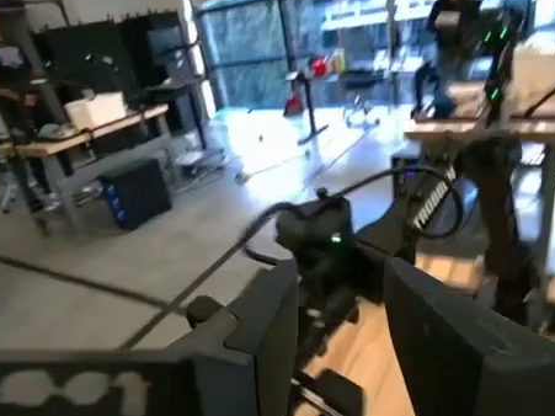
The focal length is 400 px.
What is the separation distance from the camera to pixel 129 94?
157.70 inches

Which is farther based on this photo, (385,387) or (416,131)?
(416,131)

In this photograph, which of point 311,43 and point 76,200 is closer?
point 76,200

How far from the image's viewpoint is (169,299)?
2531 mm

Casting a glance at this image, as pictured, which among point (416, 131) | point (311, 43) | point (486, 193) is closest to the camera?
point (486, 193)

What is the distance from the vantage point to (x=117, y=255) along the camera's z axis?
3.216m

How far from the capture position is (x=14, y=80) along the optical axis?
11.752ft

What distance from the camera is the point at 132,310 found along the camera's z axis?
2504 mm

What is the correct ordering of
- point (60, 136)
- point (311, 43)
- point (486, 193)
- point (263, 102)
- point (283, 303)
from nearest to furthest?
point (283, 303) < point (486, 193) < point (60, 136) < point (311, 43) < point (263, 102)

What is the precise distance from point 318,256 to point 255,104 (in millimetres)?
5647

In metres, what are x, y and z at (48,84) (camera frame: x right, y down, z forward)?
(-1.911, -1.038, 3.464)

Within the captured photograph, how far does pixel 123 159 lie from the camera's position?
3863 millimetres

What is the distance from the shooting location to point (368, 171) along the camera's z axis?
12.708 ft

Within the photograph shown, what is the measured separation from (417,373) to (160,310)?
8.393 feet

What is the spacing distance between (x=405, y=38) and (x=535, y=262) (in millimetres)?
4456

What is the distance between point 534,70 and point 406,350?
98.02 inches

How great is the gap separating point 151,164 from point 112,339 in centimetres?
182.8

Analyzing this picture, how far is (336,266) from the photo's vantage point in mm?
381

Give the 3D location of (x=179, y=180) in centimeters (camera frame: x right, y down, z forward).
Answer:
(-106.6, -30.4, 445.2)

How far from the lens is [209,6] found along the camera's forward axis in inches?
216.16

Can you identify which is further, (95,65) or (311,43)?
(311,43)

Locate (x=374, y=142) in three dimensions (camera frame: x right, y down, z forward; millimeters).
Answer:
(1170, -790, 4698)

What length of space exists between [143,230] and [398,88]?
3315 mm
